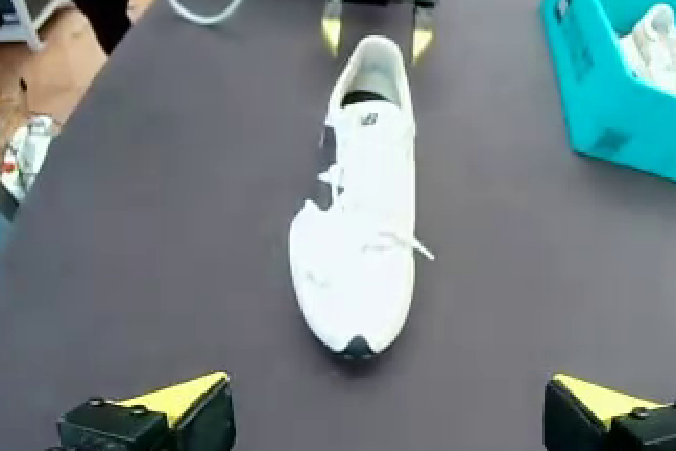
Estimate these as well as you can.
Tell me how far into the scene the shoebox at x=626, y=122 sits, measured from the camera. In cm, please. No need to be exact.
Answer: ~47 centimetres.
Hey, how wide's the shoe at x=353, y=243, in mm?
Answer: ~97 millimetres.
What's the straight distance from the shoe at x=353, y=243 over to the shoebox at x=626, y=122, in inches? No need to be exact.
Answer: ~15 inches.
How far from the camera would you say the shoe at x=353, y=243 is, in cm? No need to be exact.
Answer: ~34 centimetres.
